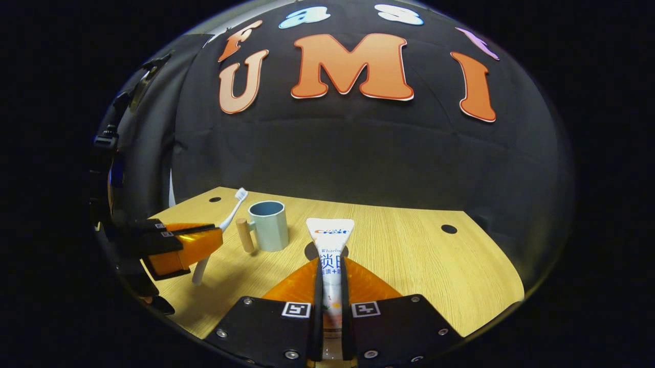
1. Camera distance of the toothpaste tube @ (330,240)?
about 15.3 cm
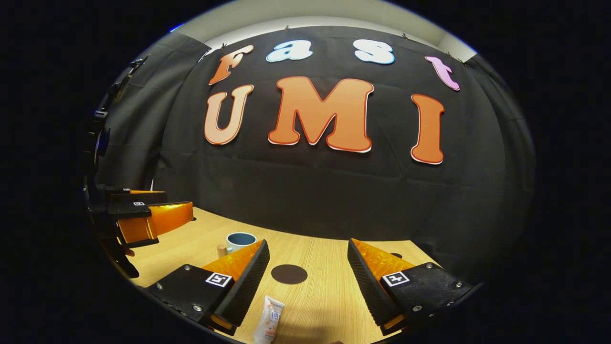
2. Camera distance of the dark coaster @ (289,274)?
about 29.4 cm
